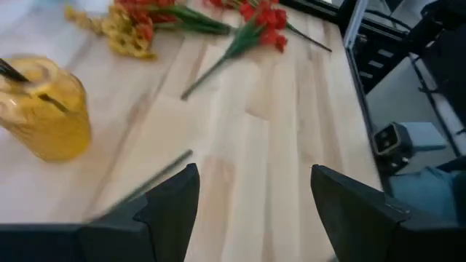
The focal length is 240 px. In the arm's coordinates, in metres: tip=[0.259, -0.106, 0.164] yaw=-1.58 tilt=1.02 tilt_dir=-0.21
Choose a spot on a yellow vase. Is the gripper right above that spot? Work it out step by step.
Yellow vase: at (44, 117)
Where the gripper would land: (191, 247)
Error right in the picture ≈ -0.146 m
Error up in the picture ≈ 0.078 m
Picture right, in the arm's axes = (cos(yaw), sin(yaw)) = (cos(-1.58), sin(-1.58)) = (-0.009, -1.000)
Picture up, in the arm's axes = (-sin(yaw), cos(yaw)) = (1.000, -0.009)
Move = error right * picture right + error up * picture up = -0.146 * (-0.009, -1.000) + 0.078 * (1.000, -0.009) = (0.079, 0.145) m
Goal = tip + move = (0.259, -0.106) + (0.079, 0.145) = (0.338, 0.039) m
Distance to move = sqrt(0.079^2 + 0.145^2) = 0.165 m
Lined up (within 0.02 m)? 0.165 >= 0.02, so no
